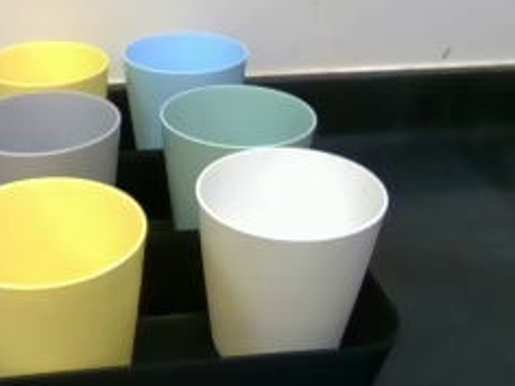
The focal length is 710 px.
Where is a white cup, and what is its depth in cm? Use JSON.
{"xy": [293, 201], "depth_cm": 30.5}
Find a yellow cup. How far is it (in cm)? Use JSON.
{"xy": [42, 240], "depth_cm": 30.1}
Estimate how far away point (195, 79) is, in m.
0.395
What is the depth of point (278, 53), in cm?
48.3
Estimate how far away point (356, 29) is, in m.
0.481
